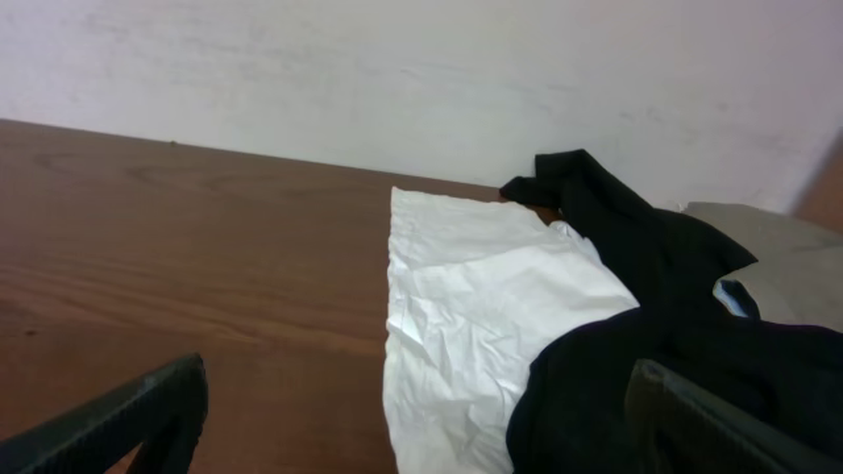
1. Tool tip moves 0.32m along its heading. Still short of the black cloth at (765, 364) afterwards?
no
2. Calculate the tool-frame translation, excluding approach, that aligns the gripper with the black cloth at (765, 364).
0.241m to the right, then 0.132m down
